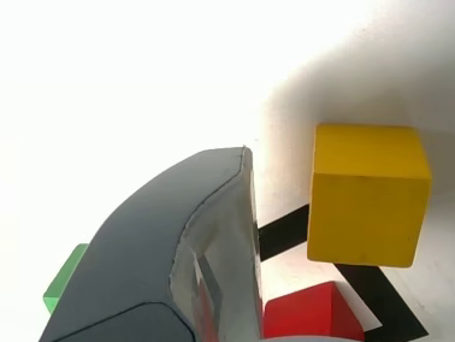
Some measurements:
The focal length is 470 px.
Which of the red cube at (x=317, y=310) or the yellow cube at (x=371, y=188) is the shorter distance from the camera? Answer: the yellow cube
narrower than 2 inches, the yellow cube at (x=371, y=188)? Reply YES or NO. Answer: YES
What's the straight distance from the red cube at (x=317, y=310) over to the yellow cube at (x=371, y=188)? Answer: around 9.0 centimeters
